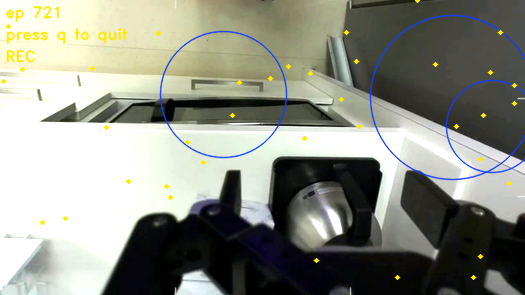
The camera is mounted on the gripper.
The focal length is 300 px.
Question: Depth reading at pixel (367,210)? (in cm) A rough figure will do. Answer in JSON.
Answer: {"answer_cm": 44}

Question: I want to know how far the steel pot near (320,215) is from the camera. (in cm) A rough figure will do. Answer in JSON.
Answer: {"answer_cm": 53}

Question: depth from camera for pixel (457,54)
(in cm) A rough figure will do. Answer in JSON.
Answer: {"answer_cm": 78}

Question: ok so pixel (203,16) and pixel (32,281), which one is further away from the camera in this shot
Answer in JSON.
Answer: {"answer": "pixel (203,16)"}

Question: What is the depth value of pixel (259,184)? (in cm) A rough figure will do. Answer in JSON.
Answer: {"answer_cm": 59}

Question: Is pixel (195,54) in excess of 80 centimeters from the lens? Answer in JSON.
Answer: {"answer": true}

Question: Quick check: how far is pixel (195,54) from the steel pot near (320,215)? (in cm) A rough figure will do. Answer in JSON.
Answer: {"answer_cm": 105}

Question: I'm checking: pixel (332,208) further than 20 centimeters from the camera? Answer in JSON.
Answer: {"answer": true}

